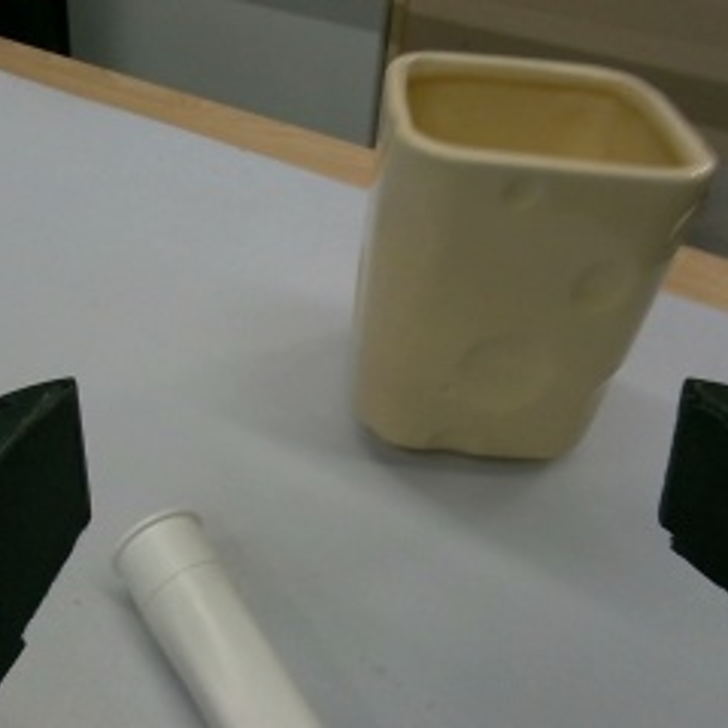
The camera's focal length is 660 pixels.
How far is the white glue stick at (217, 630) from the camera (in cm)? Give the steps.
Actual size ≈ 2.0 cm
Edges: (171, 658), (246, 614)
Size in the image = √((246 - 171)² + (658 - 614)²) = 87 px
Depth = focal length × actual size / size in the image = 660 × 2.0 / 87 = 15.2 cm
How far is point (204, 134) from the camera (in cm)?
46.0
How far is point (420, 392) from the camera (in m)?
0.20
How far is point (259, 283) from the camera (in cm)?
30.0
